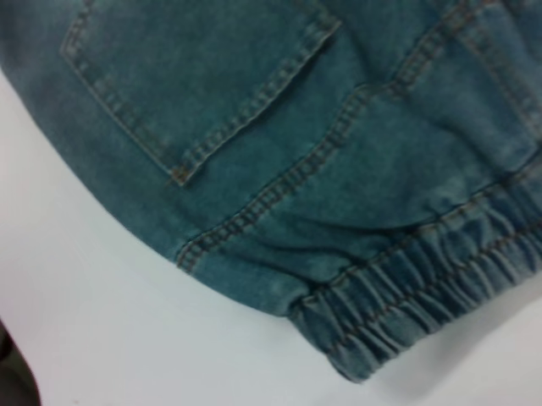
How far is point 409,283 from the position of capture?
23.8 cm

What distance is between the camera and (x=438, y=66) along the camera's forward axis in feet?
0.828

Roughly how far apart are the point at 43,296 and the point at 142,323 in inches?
2.33

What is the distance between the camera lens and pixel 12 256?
28.6 cm

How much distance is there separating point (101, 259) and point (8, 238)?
0.189ft

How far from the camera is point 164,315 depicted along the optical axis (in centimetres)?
26.4

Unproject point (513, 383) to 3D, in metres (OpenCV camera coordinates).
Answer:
(0.105, 0.079, 0.229)

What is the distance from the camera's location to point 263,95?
0.271 m

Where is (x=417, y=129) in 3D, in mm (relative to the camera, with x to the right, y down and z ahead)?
(68, -36, 249)

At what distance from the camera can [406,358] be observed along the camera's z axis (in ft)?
0.784

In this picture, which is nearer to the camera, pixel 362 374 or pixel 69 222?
pixel 362 374

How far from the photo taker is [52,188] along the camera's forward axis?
28.9 cm

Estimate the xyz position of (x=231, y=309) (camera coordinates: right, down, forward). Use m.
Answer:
(-0.023, 0.053, 0.258)

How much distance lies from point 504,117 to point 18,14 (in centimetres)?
28.0

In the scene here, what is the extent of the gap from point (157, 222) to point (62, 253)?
56mm

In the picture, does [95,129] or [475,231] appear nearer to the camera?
[475,231]

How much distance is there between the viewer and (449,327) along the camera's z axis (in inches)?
9.34

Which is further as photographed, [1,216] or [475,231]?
[1,216]

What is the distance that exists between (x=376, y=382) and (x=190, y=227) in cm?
11.9

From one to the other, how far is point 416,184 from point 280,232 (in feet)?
0.228

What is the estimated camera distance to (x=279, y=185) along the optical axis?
10.27 inches
